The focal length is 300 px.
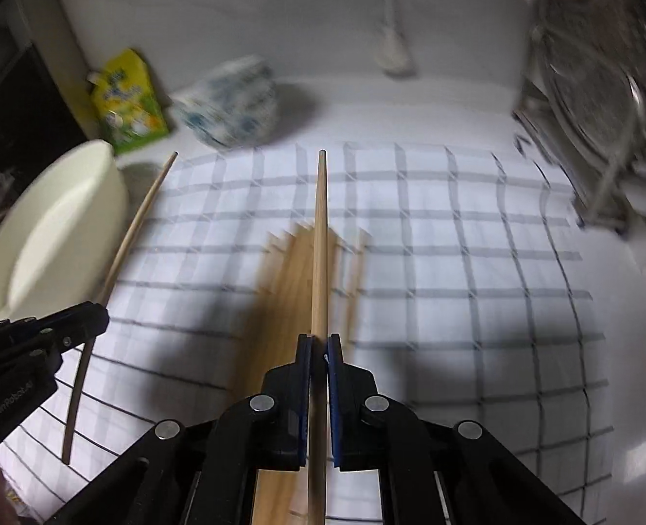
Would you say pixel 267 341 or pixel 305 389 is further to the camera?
pixel 267 341

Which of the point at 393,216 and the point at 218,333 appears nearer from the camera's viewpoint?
the point at 218,333

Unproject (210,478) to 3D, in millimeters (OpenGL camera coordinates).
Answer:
(-22, -42, -45)

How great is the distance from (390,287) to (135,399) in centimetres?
21.4

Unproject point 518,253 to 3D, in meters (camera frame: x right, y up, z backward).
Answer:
(0.162, 0.010, -0.210)

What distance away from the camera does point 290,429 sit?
66 mm

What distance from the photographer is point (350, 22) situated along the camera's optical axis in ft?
0.932

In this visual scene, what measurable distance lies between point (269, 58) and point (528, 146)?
1.175 ft

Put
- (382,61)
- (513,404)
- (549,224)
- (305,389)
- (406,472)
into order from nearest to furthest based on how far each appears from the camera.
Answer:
(406,472) < (305,389) < (513,404) < (549,224) < (382,61)

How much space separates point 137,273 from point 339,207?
20.2 cm

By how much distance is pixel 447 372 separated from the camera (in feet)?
0.558

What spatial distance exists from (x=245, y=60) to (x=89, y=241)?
0.899 feet

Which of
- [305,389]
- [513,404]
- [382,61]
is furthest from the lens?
[382,61]

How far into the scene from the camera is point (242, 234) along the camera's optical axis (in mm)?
256

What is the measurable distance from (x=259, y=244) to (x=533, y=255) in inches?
9.21

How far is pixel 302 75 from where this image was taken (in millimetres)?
355

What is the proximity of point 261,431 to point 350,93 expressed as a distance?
0.410 metres

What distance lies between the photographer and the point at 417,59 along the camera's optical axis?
1.029ft

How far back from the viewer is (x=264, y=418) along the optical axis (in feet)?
0.219

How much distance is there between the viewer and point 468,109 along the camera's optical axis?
1.137 ft

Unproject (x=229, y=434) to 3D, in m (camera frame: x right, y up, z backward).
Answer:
(-0.022, -0.040, -0.059)

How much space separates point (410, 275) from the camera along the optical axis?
0.701ft

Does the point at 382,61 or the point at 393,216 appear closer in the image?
the point at 393,216
